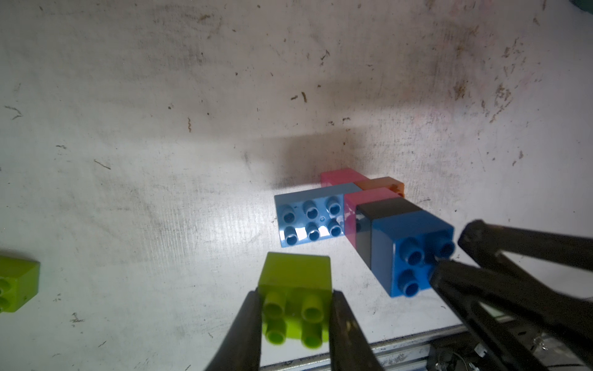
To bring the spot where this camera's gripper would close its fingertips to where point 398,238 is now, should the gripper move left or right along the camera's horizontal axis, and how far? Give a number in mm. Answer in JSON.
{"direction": "right", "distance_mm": 47}

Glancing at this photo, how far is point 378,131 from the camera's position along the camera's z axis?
0.20 m

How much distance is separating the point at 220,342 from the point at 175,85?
0.25 m

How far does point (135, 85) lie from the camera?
15.4cm

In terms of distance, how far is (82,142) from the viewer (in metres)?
0.16

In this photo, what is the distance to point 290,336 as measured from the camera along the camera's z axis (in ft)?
0.30

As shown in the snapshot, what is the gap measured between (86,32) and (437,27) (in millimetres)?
272

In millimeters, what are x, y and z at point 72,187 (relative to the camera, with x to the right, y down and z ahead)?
(-179, 1, 165)

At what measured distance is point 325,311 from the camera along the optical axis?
0.09 m

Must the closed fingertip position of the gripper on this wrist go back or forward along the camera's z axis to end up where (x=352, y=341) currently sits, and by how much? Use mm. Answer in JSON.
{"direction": "back", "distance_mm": 30}

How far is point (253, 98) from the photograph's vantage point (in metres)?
0.17

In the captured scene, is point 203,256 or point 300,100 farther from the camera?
point 203,256

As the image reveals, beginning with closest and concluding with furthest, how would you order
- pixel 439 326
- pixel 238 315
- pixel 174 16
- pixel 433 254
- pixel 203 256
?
pixel 238 315 < pixel 433 254 < pixel 174 16 < pixel 203 256 < pixel 439 326

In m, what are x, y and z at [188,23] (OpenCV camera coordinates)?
(-0.077, -0.110, 0.149)

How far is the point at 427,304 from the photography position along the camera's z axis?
10.91 inches

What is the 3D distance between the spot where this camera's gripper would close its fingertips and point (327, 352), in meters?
0.24

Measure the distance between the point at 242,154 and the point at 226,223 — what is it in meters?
0.06

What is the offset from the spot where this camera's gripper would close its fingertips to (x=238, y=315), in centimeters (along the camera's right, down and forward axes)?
(-2.2, -0.4, -1.8)

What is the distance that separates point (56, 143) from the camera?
15.5 cm

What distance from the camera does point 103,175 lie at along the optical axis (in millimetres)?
166

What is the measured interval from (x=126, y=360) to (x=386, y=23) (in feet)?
1.30

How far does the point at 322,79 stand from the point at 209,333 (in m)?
0.27

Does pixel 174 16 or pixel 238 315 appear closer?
pixel 238 315

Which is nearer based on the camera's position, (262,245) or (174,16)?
(174,16)

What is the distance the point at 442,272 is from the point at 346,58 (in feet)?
0.53

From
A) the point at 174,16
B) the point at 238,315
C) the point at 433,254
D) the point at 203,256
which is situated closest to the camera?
the point at 238,315

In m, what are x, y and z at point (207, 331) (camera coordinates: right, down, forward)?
(-0.097, 0.150, 0.226)
